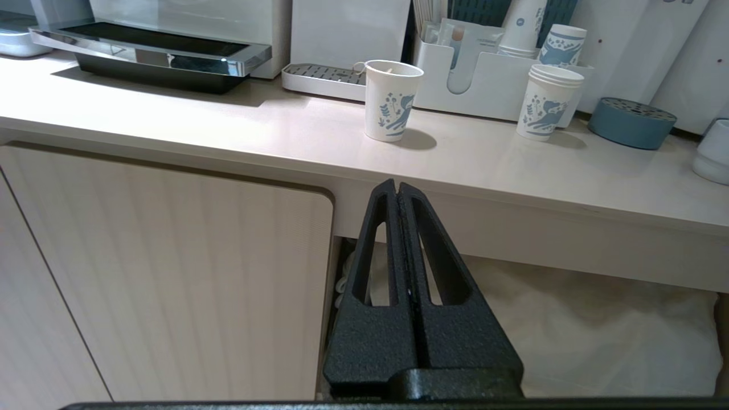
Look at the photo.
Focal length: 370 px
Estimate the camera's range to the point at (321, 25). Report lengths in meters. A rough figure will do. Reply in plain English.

The point at (321, 25) appears at a camera distance of 0.62 m.

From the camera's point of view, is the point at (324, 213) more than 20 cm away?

yes

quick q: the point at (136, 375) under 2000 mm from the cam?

yes

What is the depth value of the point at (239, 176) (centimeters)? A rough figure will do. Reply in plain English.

Seen from the camera, the point at (239, 176) lies at a depth of 43 cm.

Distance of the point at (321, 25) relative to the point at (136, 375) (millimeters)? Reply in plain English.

The distance from the point at (136, 375) to the point at (321, 25) is 713 mm.

